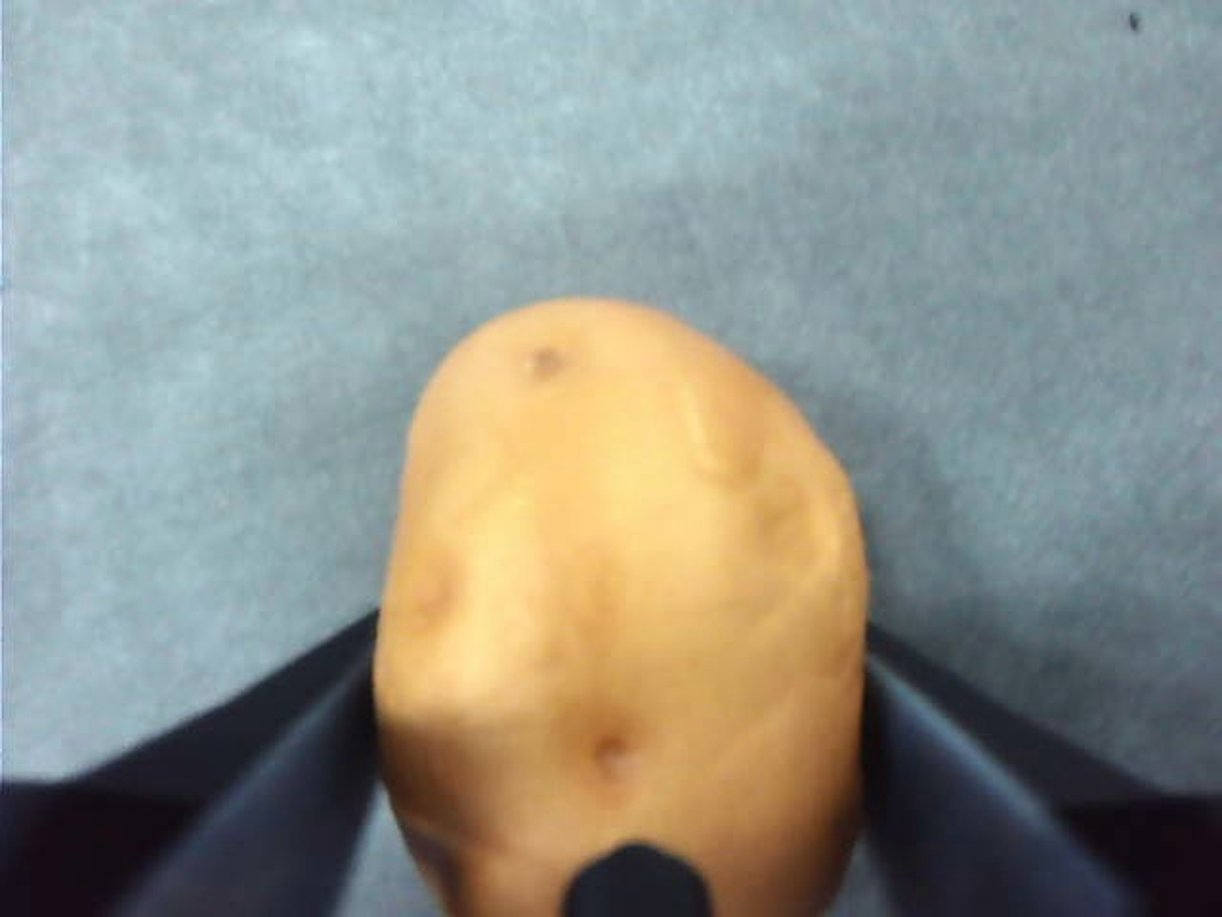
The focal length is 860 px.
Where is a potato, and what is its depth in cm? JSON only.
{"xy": [615, 554], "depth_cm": 8.4}
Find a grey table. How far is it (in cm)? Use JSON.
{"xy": [231, 287], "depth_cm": 16.1}
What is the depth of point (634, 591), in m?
0.083
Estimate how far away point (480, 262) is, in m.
0.159
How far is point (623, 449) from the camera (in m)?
0.089
